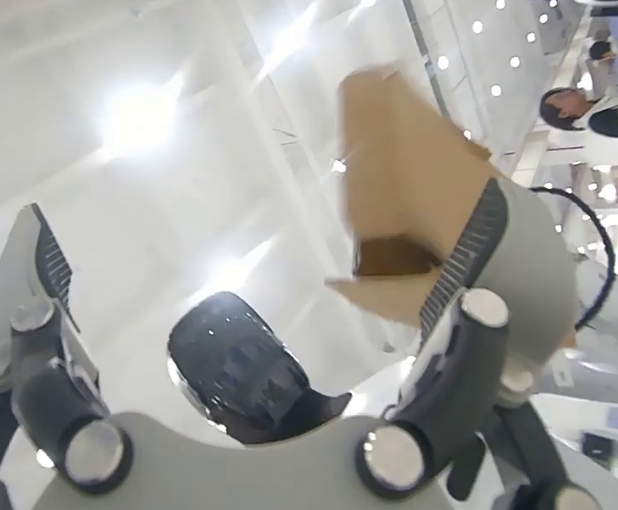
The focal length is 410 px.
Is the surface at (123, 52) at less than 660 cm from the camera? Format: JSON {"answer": true}
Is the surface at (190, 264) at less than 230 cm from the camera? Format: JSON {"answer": false}
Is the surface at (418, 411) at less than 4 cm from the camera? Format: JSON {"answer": false}
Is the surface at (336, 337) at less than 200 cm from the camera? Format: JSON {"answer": false}
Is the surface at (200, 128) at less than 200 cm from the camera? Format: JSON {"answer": false}
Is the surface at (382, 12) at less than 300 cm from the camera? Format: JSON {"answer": false}
